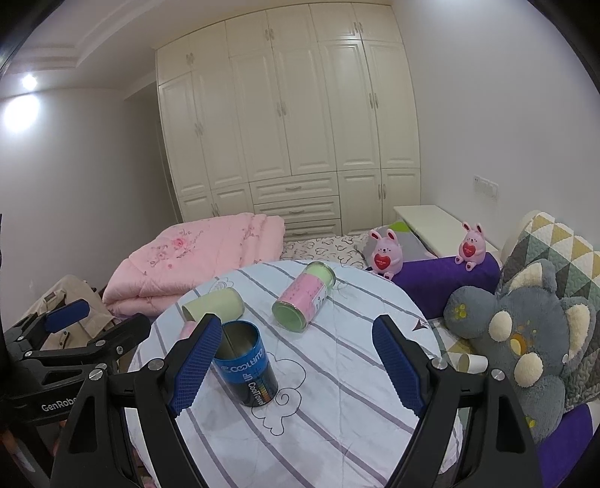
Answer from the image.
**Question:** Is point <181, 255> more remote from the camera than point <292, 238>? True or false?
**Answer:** false

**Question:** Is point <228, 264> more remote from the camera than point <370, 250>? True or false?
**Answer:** false

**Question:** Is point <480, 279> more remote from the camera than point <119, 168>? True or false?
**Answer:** false

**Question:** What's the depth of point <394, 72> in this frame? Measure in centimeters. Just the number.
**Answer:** 140

